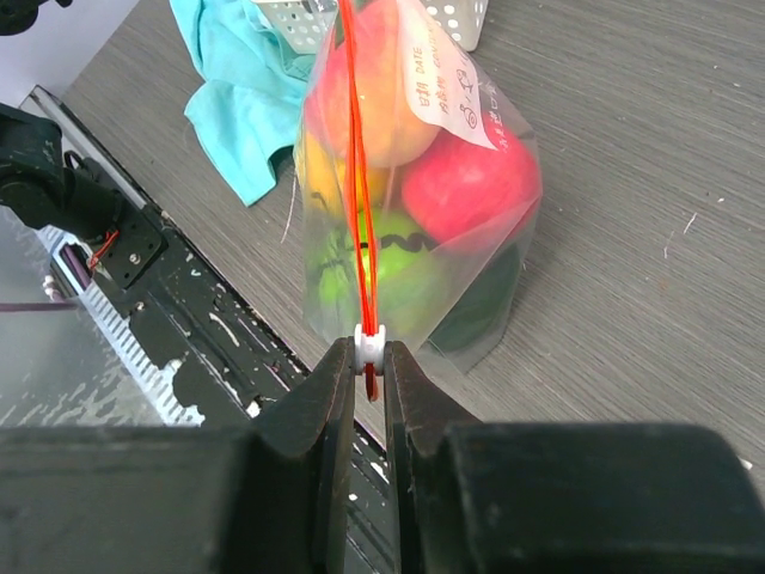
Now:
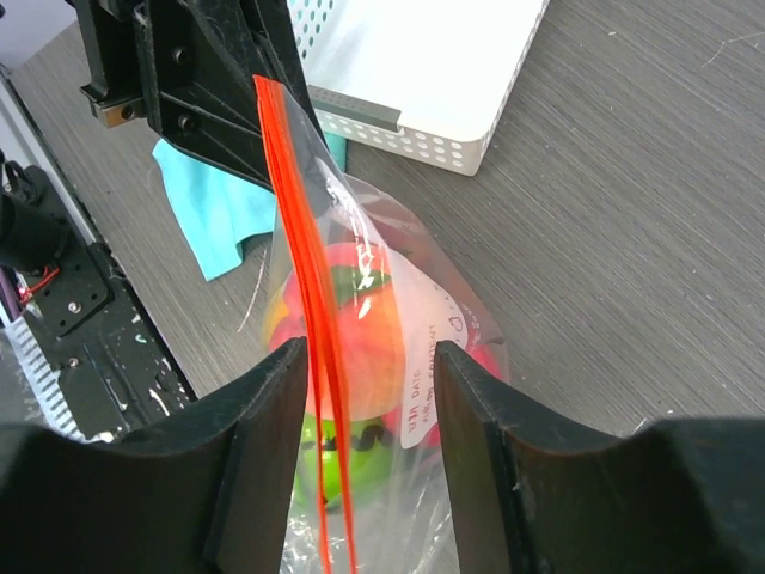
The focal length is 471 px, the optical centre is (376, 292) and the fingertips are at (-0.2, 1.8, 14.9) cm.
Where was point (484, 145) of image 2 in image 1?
[478, 10]
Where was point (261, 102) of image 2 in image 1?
out of view
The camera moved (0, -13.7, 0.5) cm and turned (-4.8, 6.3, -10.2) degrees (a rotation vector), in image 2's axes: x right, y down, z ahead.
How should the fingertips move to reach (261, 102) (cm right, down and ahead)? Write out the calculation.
Match in image 1: out of view, so can't triangulate
Depth ~ 17.2 cm
Right of the camera = (x - centre x) * depth / focal length = (261 - 376) * 17.2 / 471 = -4.2 cm
Down from the camera = (y - centre y) * depth / focal length = (102 - 292) * 17.2 / 471 = -6.9 cm
From the fingertips = (right, down, depth) - fingertips = (-4.2, -6.9, 17.2) - (-0.2, 1.8, 14.9) = (-4.0, -8.7, 2.3) cm
Between the fingers? no
